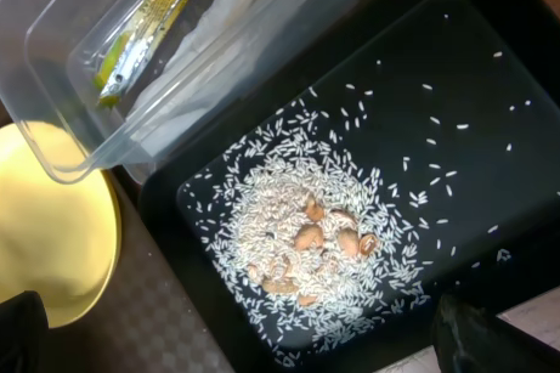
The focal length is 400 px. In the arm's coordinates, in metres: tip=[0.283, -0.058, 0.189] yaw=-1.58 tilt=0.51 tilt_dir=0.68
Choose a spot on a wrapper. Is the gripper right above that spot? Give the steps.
Wrapper: at (141, 34)
Going straight down, the gripper lands at: (329, 223)
Error right in the picture ≈ -0.130 m
Error up in the picture ≈ 0.135 m
Picture right, in the arm's axes = (cos(yaw), sin(yaw)) = (cos(-1.58), sin(-1.58)) = (-0.009, -1.000)
Picture up, in the arm's axes = (-sin(yaw), cos(yaw)) = (1.000, -0.009)
Move = error right · picture right + error up · picture up = -0.130 · (-0.009, -1.000) + 0.135 · (1.000, -0.009) = (0.136, 0.129) m
Goal = tip + move = (0.283, -0.058) + (0.136, 0.129) = (0.419, 0.071) m
Length of the move = √(0.136² + 0.129²) = 0.187 m
Lined up (within 0.02 m)? 0.187 ≥ 0.02, so no
